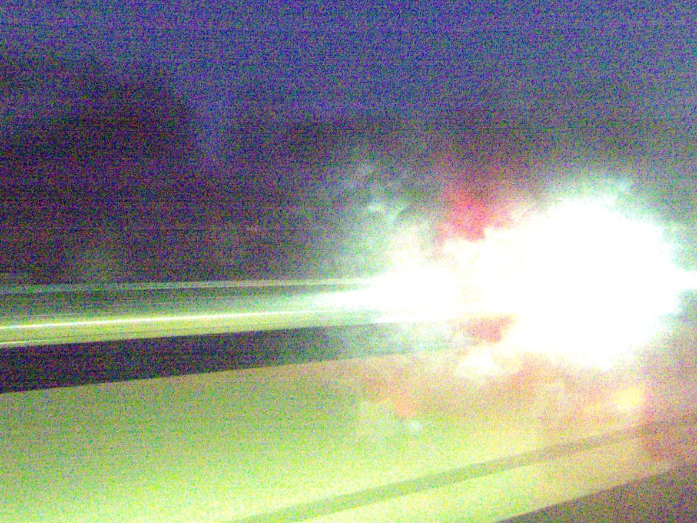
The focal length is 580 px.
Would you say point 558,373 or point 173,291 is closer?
point 558,373

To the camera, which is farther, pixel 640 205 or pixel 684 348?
pixel 640 205

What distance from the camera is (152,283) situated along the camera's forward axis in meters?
27.9

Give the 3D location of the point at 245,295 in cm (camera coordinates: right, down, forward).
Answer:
(-458, 146, 2628)

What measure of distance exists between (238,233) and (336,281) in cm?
783

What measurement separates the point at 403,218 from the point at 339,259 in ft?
29.0

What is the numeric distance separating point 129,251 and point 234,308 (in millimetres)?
16574

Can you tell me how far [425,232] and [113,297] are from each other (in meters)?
24.5

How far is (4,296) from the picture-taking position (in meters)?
25.2

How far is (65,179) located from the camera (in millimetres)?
40408

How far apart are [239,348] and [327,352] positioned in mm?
826

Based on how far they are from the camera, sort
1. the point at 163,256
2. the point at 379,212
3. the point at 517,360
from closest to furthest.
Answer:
1. the point at 517,360
2. the point at 163,256
3. the point at 379,212

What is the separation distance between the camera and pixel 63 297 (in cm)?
2626

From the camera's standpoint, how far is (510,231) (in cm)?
4915

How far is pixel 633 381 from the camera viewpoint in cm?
388

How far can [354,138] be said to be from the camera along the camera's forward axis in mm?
44626

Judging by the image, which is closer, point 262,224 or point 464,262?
point 262,224

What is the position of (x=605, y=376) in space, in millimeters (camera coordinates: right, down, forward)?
(1686, 718, 3761)

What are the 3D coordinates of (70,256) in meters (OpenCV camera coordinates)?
(-14.17, -0.28, 30.29)

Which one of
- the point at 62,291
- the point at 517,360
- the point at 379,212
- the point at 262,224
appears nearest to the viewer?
the point at 517,360

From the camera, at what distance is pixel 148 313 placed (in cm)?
1728

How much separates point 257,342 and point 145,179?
101ft

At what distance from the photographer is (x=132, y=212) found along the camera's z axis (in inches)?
1327
